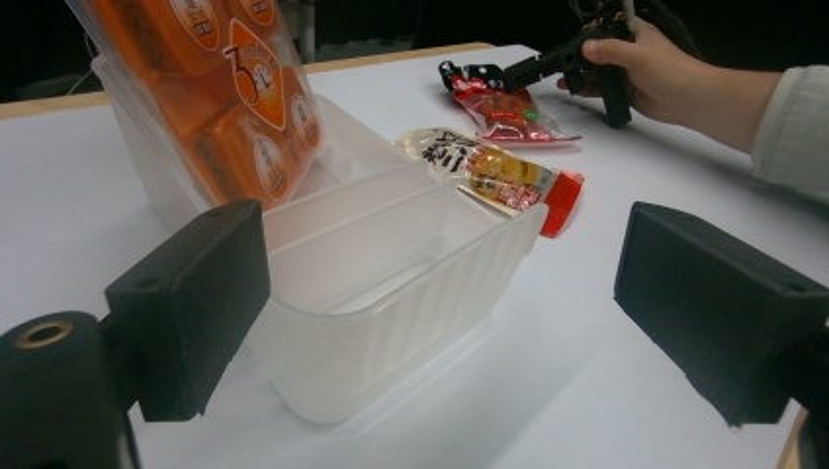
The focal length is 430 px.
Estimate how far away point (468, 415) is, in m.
0.204
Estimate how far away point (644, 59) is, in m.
0.420
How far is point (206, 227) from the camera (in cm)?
8.2
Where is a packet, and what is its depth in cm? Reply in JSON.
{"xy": [507, 180], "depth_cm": 34.6}
